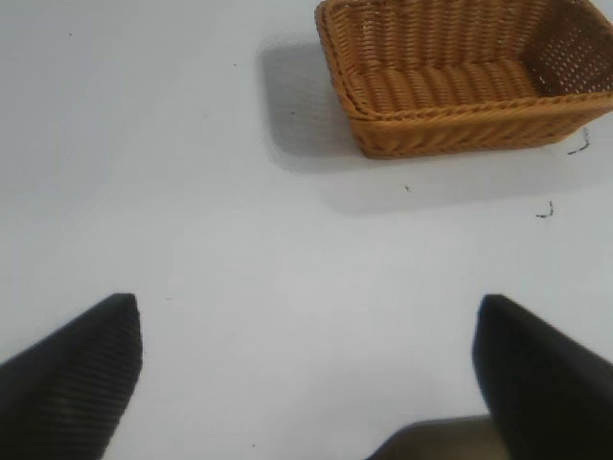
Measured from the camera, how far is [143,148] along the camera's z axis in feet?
1.457

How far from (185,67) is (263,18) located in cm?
11.5

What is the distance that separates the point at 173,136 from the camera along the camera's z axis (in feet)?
1.486

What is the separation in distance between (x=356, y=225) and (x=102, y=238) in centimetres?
20.1

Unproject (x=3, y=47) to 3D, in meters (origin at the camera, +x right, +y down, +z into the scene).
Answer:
(-0.319, -0.175, 0.515)

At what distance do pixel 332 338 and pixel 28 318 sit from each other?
21.4 centimetres

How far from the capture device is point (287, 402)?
12.54 inches

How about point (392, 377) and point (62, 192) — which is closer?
point (392, 377)

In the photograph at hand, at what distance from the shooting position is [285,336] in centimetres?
34.4

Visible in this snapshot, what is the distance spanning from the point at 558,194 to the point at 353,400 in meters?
0.252

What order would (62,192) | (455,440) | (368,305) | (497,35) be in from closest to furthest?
(455,440), (368,305), (62,192), (497,35)

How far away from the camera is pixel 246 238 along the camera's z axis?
0.392m

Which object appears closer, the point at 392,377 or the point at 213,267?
the point at 392,377

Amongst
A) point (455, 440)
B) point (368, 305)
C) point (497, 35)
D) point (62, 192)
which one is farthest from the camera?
point (497, 35)

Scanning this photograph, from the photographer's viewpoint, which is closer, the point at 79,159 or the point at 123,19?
the point at 79,159

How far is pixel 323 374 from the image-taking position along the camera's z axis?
32.9 cm

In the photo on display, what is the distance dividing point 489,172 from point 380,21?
0.179 metres

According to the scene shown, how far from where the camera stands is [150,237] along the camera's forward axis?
0.391 metres

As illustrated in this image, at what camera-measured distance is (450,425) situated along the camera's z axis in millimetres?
311

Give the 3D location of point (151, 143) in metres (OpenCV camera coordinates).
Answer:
(-0.145, -0.067, 0.447)

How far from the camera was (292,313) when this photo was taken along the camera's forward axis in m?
0.354

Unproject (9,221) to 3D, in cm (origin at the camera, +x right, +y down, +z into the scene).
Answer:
(-24.1, 0.4, 39.7)

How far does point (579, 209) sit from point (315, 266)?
0.749 feet
